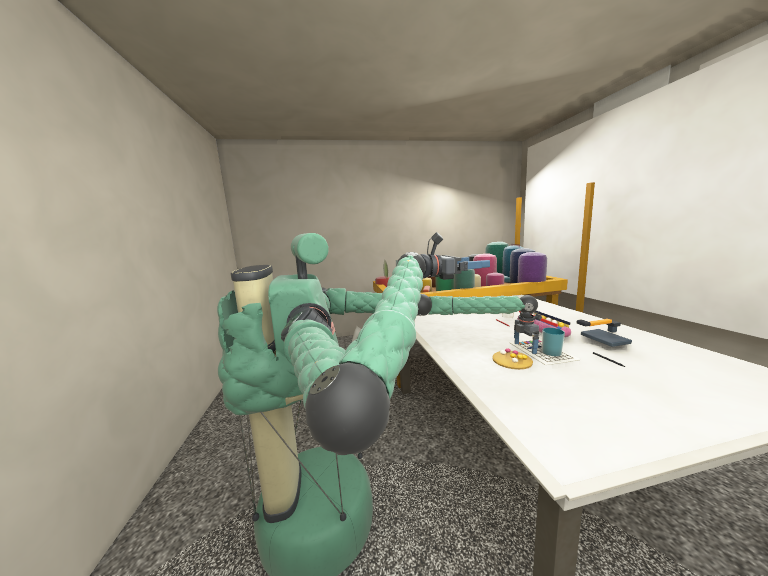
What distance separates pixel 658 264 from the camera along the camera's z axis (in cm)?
211.7

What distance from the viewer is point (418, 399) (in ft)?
7.275

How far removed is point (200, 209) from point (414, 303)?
2.703 metres

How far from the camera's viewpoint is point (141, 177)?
171.2cm

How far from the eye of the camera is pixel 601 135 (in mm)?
2451

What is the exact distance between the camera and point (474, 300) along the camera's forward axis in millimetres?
1309

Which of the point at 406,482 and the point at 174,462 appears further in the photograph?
the point at 174,462

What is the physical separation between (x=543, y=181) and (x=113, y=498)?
4.305 metres

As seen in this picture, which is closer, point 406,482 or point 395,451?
point 406,482

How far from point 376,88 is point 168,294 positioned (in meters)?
2.209

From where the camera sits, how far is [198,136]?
8.467 feet

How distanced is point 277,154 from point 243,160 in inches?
15.19

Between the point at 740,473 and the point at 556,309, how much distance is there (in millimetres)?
1171

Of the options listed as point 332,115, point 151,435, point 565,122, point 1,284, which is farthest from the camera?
point 565,122

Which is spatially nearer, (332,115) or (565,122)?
(332,115)

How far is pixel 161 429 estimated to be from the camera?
167.3 cm

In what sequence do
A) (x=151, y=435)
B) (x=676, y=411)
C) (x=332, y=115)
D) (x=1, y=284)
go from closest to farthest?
1. (x=676, y=411)
2. (x=1, y=284)
3. (x=151, y=435)
4. (x=332, y=115)

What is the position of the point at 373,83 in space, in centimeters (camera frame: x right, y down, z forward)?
(-8.1, -158.7, 208.7)

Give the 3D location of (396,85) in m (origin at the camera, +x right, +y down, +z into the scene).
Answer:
(0.099, -1.607, 2.135)

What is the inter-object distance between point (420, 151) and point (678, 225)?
260.9 centimetres

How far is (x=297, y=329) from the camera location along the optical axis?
72.6 cm

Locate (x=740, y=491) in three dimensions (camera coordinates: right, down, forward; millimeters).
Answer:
(1768, 1009, 1334)

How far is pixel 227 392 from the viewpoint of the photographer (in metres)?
0.914
